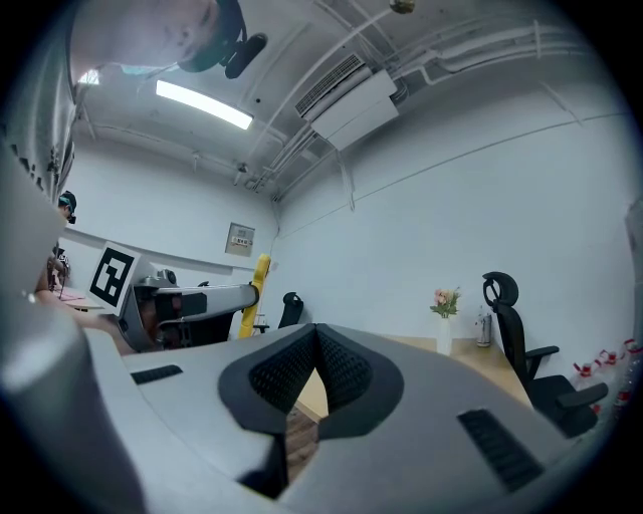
Q1. Between pixel (x=446, y=261) and pixel (x=193, y=204), what's closest to the camera? Reply in plain English.
A1. Closer: pixel (x=446, y=261)

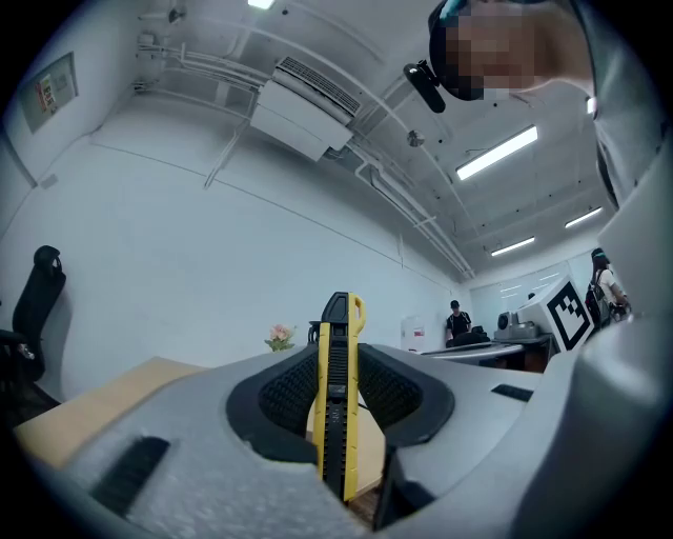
Q2. Between pixel (x=205, y=215) and pixel (x=467, y=340), what's closest to the camera? Reply in plain English.
A2. Closer: pixel (x=205, y=215)

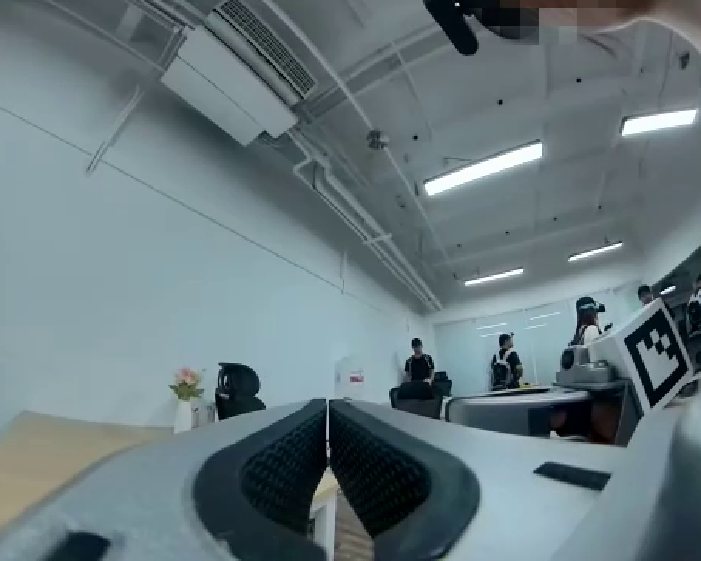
Q3. Between pixel (x=396, y=348) and pixel (x=301, y=329), what's closest to the camera? Reply in plain English.
A3. Closer: pixel (x=301, y=329)

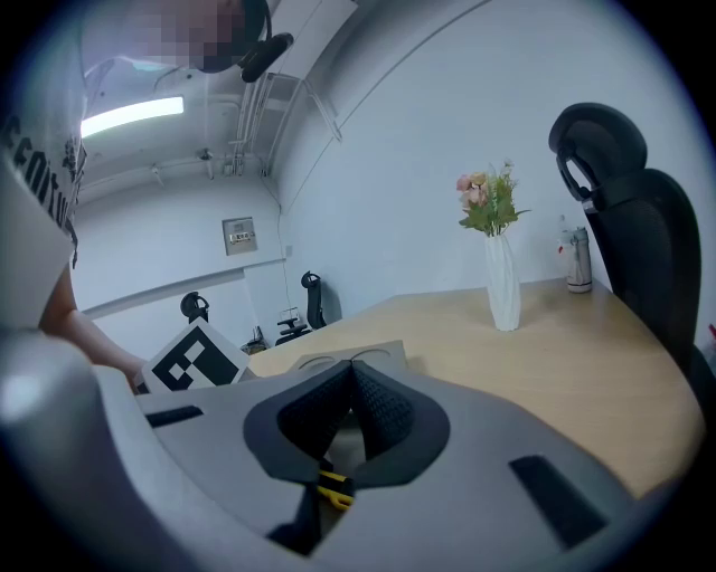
Q4. Between pixel (x=288, y=237) and pixel (x=236, y=282), what's closest to the camera? Reply in plain English.
A4. Closer: pixel (x=236, y=282)

